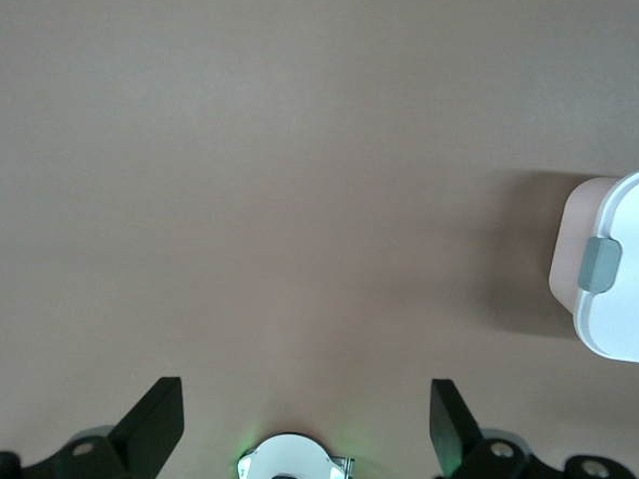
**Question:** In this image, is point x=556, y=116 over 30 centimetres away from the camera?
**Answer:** Yes

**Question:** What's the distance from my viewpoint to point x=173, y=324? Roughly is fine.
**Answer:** 69 centimetres

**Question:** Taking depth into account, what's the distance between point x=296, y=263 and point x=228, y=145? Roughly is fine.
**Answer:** 20 centimetres

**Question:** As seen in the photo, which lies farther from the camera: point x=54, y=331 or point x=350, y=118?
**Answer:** Point x=54, y=331

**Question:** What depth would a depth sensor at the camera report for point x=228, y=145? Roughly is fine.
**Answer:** 62 centimetres

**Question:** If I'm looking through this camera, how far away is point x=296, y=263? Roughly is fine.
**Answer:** 66 centimetres

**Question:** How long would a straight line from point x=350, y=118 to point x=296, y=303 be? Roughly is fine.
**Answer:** 29 centimetres

